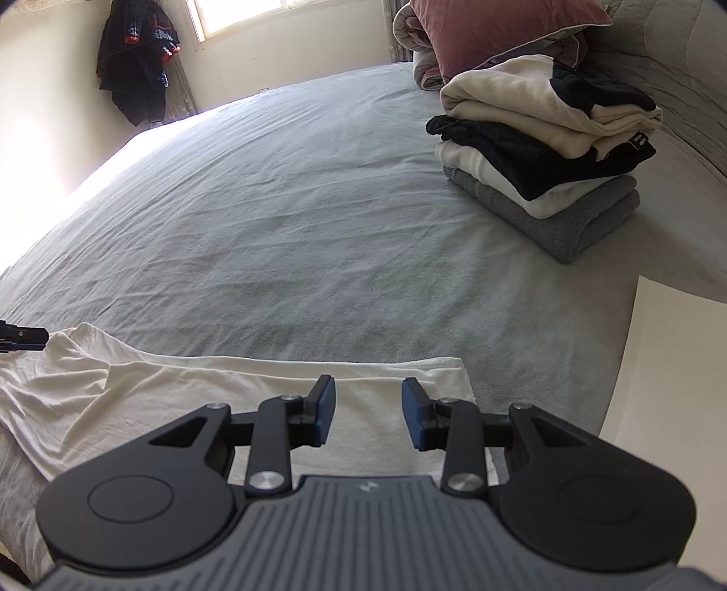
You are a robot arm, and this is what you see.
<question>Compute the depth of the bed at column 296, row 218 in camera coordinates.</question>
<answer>roughly 382 mm</answer>
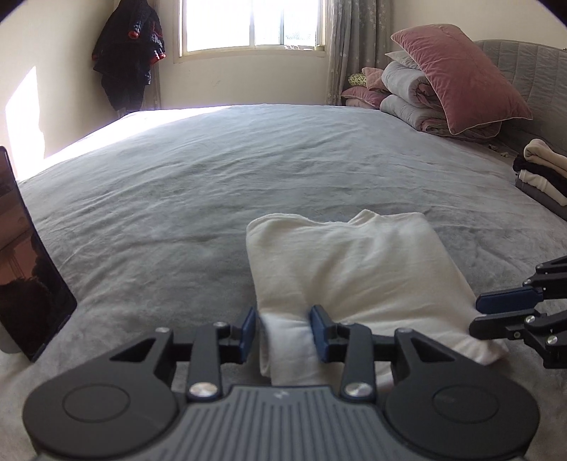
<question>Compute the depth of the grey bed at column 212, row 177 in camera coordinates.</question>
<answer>roughly 381 mm</answer>
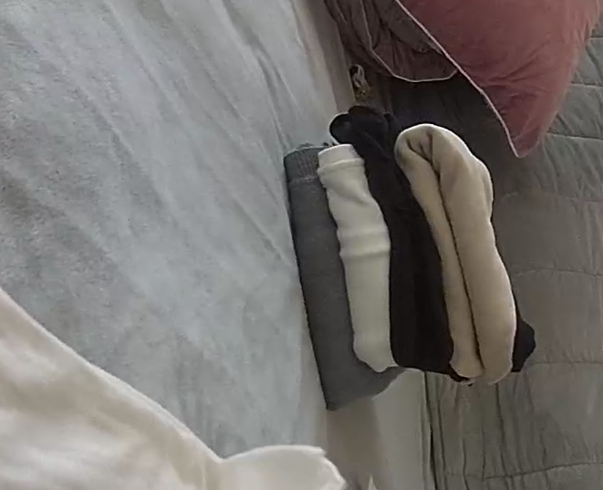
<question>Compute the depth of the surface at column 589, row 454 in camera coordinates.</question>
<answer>roughly 807 mm</answer>
